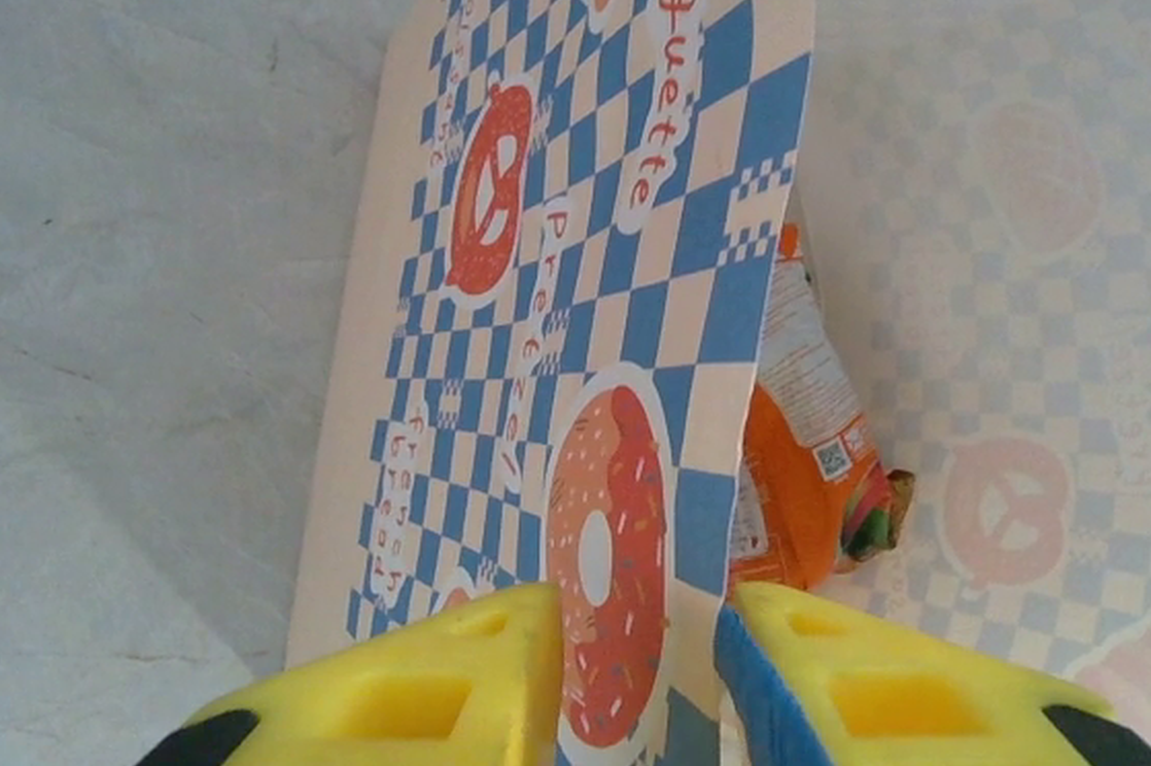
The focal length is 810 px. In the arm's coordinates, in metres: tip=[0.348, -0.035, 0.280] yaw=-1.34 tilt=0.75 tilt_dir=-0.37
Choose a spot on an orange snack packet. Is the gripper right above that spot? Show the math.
Orange snack packet: at (808, 443)
Where the gripper would land: (454, 542)
Gap right in the picture: about 0.136 m
Gap up in the picture: about 0.017 m
Picture right, in the arm's axes = (cos(yaw), sin(yaw)) = (cos(-1.34), sin(-1.34)) = (0.229, -0.973)
Picture up, in the arm's axes = (-sin(yaw), cos(yaw)) = (0.973, 0.229)
Move = gap right * picture right + gap up * picture up = 0.136 * (0.229, -0.973) + 0.017 * (0.973, 0.229) = (0.048, -0.128) m
Goal = tip + move = (0.348, -0.035) + (0.048, -0.128) = (0.396, -0.163) m
Distance to move = sqrt(0.048^2 + (-0.128)^2) = 0.137 m
Lined up (within 0.02 m)? 0.137 >= 0.02, so no
